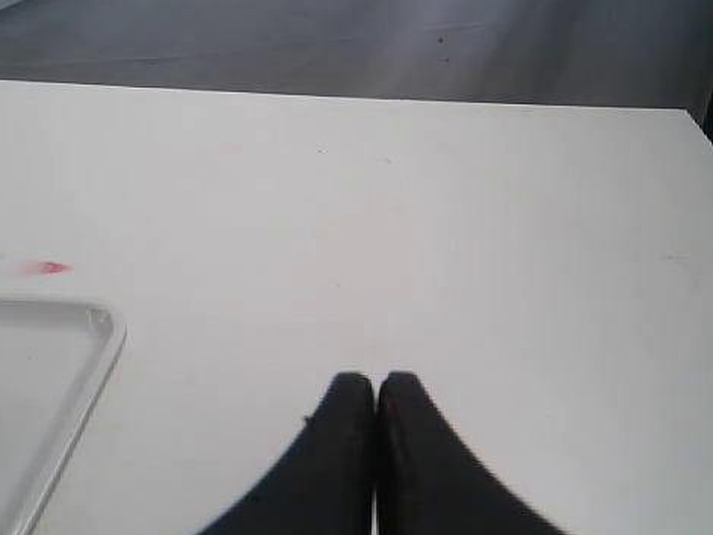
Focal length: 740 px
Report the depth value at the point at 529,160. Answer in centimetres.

59.0 centimetres

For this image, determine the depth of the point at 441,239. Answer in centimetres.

49.2 centimetres

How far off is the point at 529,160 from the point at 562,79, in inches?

26.1 inches

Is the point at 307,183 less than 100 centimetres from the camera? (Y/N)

Y

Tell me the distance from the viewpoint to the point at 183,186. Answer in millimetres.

539 millimetres

